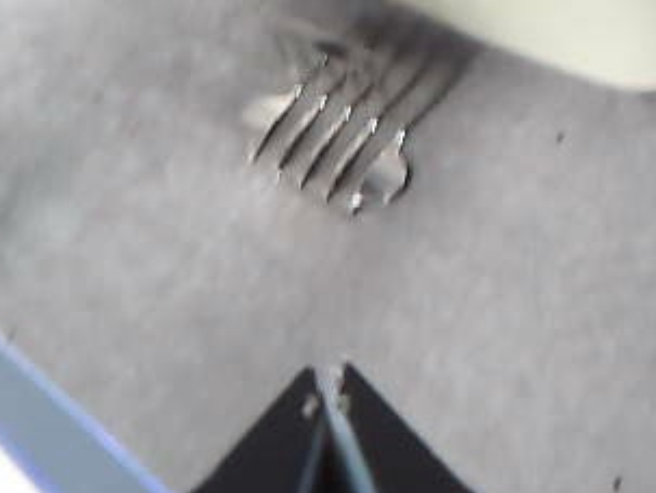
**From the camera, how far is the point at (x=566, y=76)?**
19.0 inches.

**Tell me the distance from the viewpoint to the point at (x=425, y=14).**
20.3 inches.

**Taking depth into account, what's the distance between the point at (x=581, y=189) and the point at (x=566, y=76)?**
2.5 inches.

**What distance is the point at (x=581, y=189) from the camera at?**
18.0 inches.

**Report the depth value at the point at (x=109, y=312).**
21.4 inches.

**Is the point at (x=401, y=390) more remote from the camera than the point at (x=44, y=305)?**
Nope.

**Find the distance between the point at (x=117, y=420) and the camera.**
20.2 inches.

